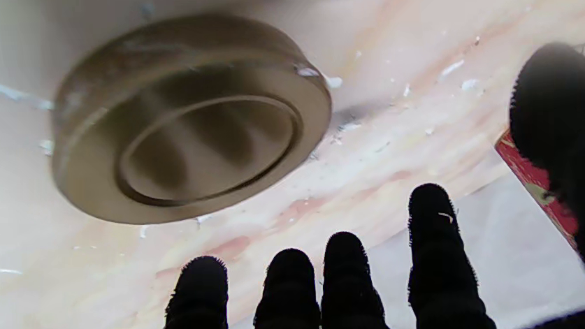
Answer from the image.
**Question:** How far does the camera sit from the round tan lid at column 191, row 121?
(A) 75 mm
(B) 48 mm
(C) 118 mm
(D) 31 mm
**Answer:** C

**Question:** How far does the camera sit from the spot at pixel column 486, row 241?
(A) 520 mm
(B) 806 mm
**Answer:** A

**Question:** How far does the camera sit from the spot at pixel column 149, row 60?
(A) 102 mm
(B) 455 mm
(C) 962 mm
(D) 215 mm
**Answer:** A

**Question:** How far does the camera sit from the spot at pixel column 556, row 302?
(A) 120 mm
(B) 906 mm
(C) 462 mm
(D) 236 mm
**Answer:** C

